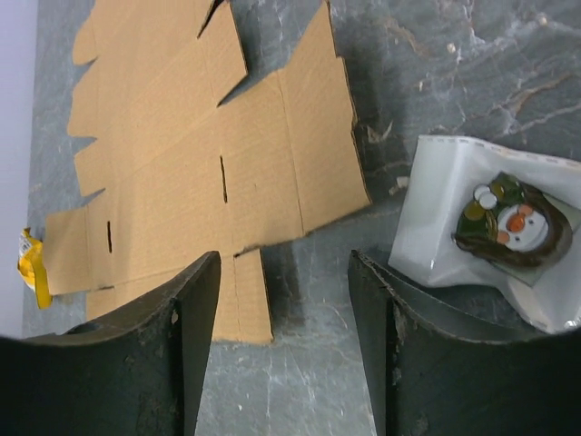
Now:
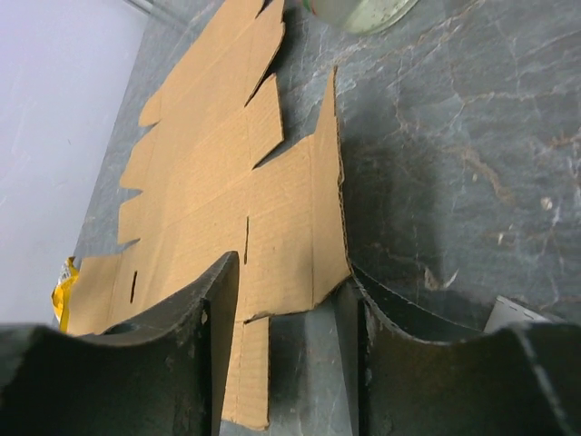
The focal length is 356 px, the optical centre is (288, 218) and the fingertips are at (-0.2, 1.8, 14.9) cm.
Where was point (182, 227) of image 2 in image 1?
[151, 172]
